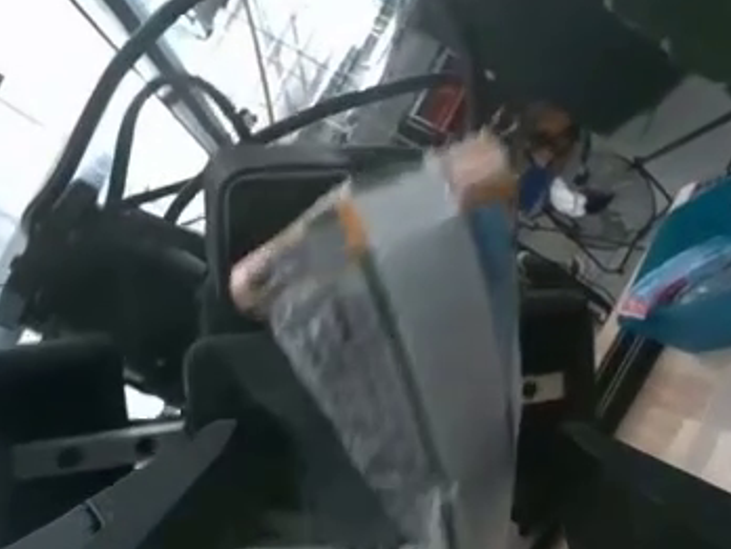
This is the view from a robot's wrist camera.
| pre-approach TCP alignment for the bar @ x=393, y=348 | 0.2 cm left; 1.7 cm up. |
